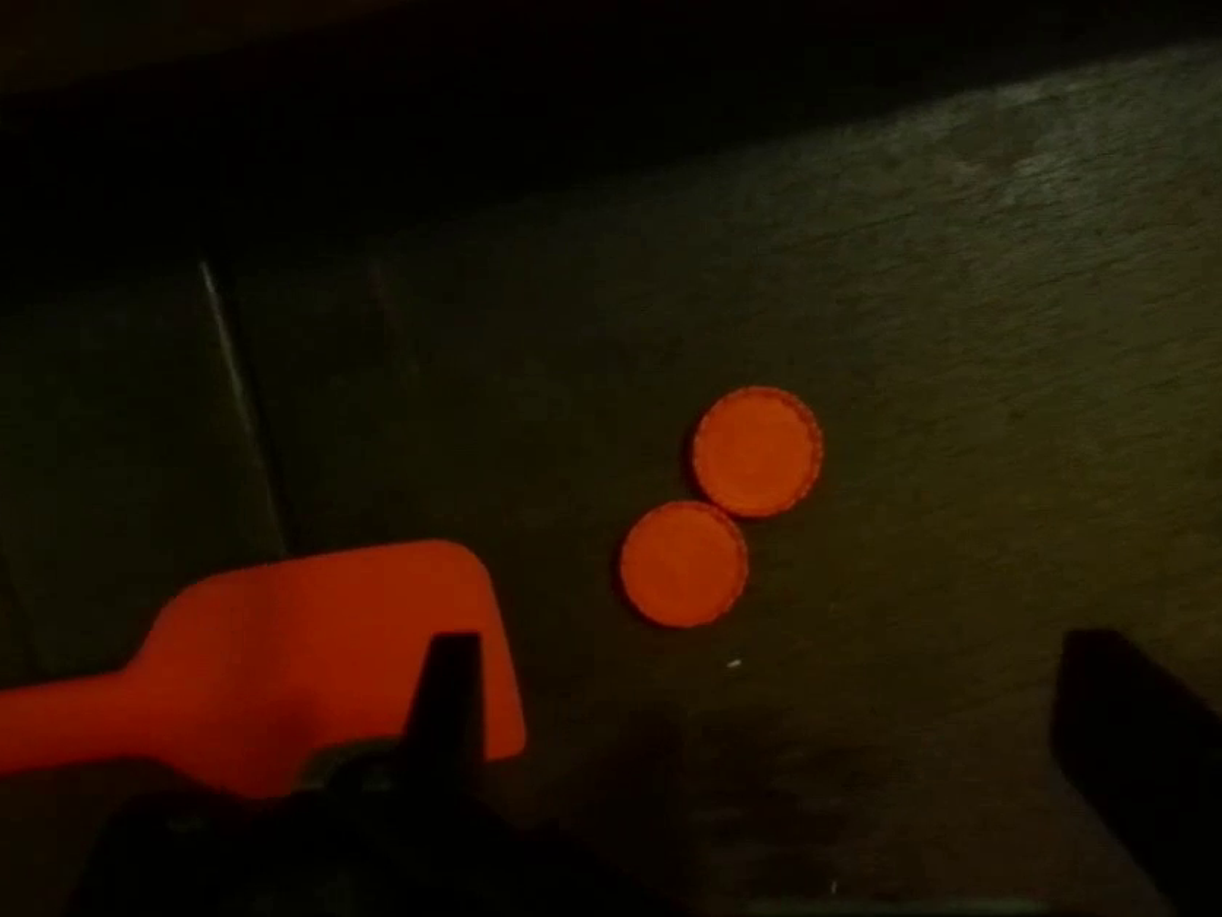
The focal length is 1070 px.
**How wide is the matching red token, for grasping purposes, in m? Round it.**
0.03 meters.

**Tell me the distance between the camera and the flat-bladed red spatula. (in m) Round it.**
0.27 meters.

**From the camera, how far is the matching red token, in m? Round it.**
0.26 meters.

